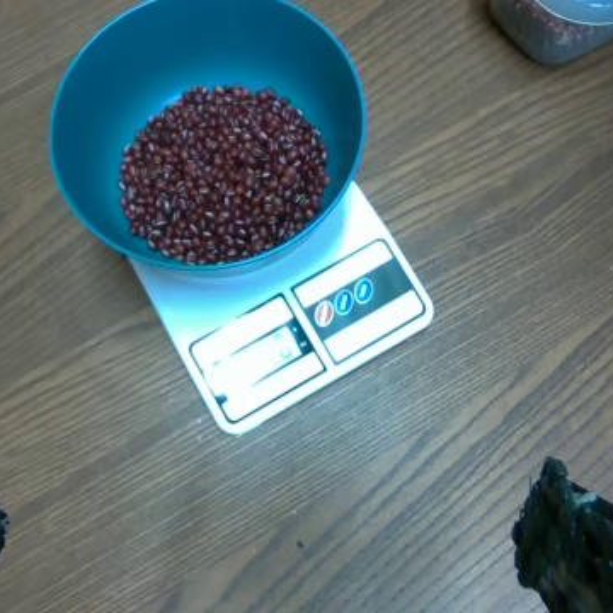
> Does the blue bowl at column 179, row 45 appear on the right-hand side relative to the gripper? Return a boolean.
False
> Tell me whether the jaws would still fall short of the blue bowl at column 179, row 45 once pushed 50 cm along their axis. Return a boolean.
False
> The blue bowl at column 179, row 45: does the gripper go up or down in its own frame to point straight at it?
Up
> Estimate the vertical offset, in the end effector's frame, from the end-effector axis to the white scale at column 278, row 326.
Down: 0.09 m
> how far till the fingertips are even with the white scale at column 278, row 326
0.23 m
